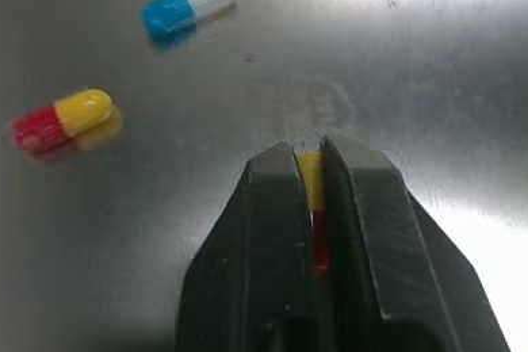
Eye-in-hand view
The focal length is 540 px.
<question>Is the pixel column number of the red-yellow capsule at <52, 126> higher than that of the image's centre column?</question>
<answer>No.</answer>
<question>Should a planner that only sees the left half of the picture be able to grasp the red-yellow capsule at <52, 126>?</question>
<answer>Yes.</answer>
